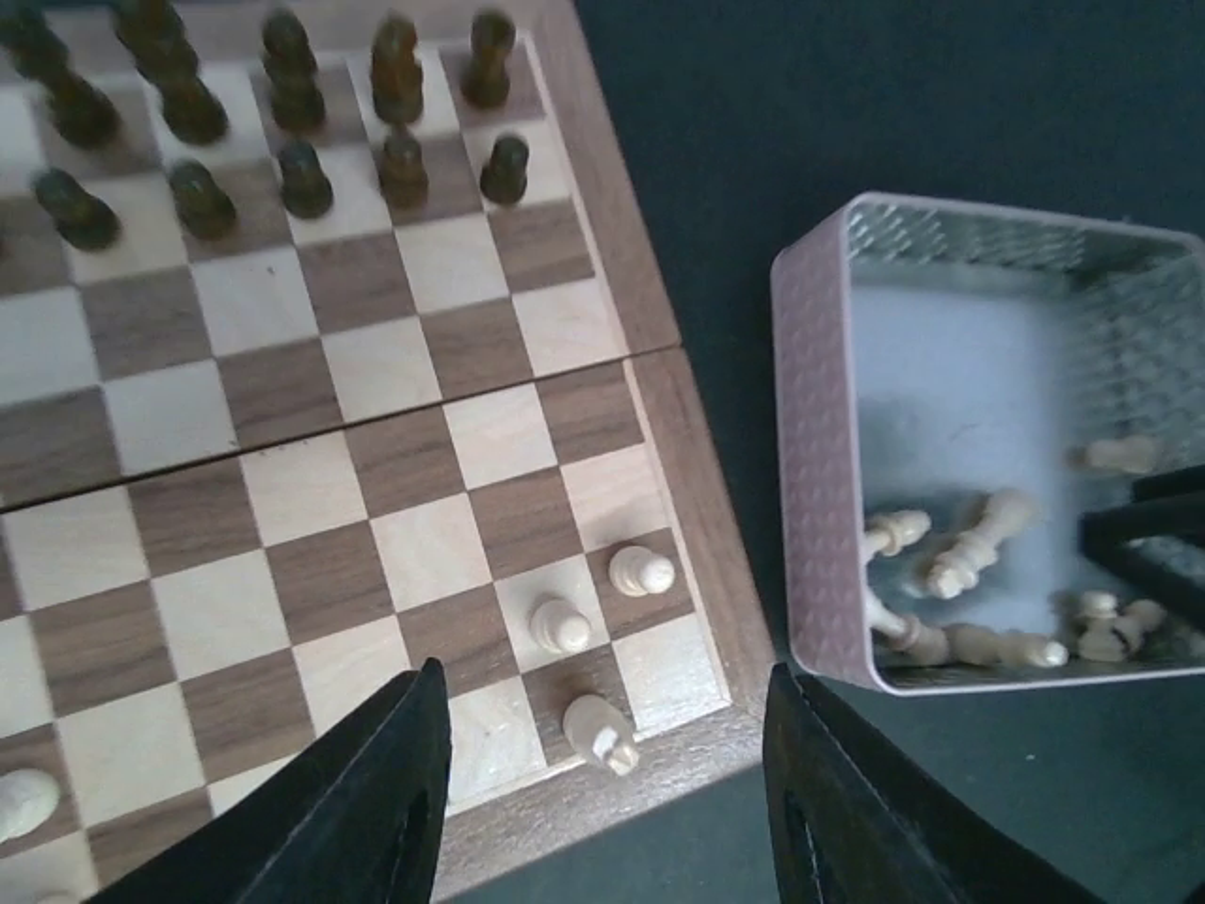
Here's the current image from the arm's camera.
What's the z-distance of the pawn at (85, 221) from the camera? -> about 20.1 centimeters
